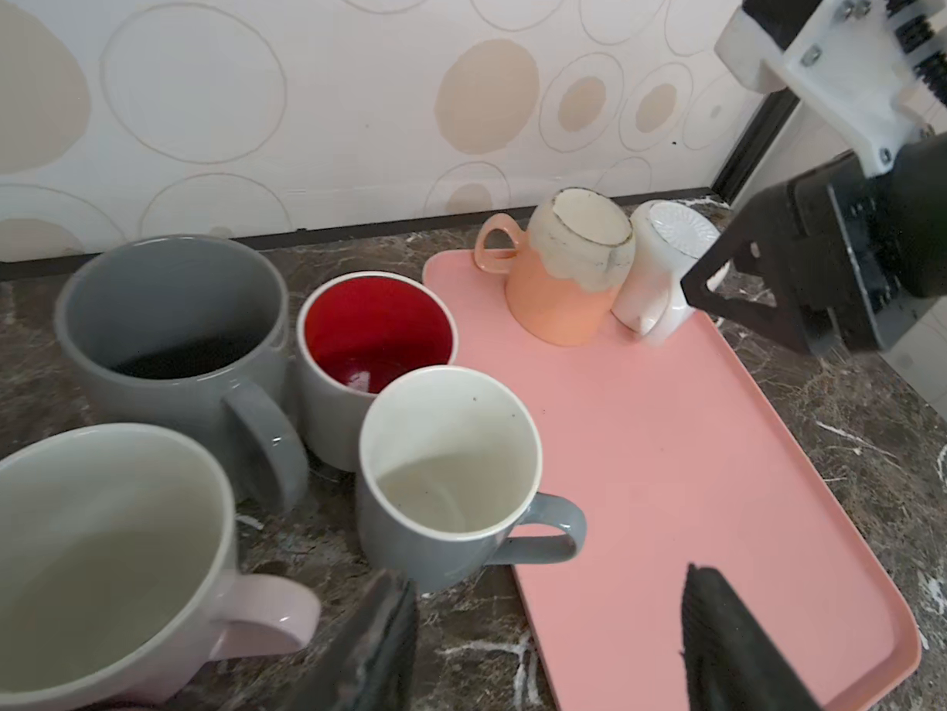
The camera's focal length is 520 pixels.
Q: When the pink tray located at (687,471) is dragged toward the photo's centre, which side of it leads, left or right?
A: left
Q: Pushing the white mug located at (676,233) leftward: does that bring it nearer the image centre?
A: yes
